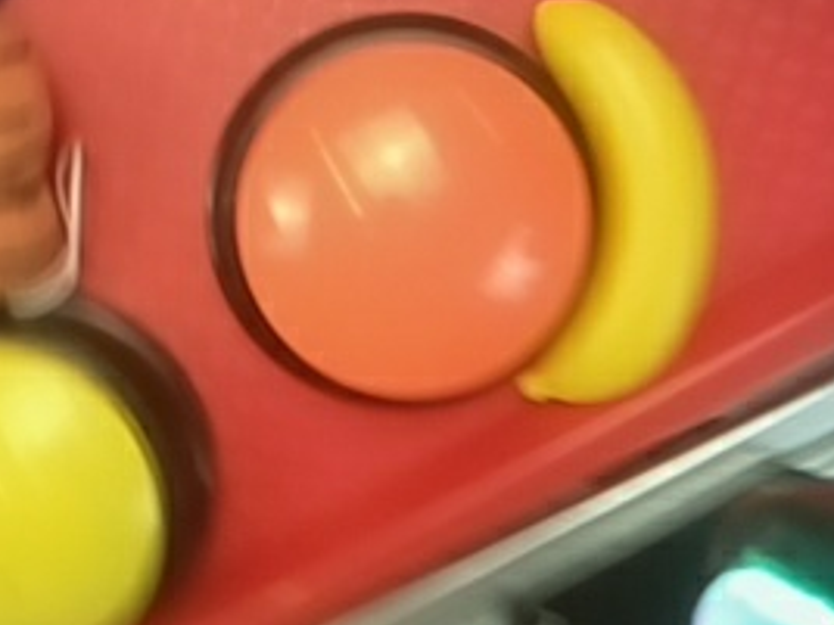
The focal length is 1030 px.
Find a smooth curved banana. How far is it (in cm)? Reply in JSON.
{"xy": [639, 119], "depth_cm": 21.5}
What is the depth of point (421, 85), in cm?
20.2
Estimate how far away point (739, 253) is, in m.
0.235
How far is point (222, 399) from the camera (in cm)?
24.2
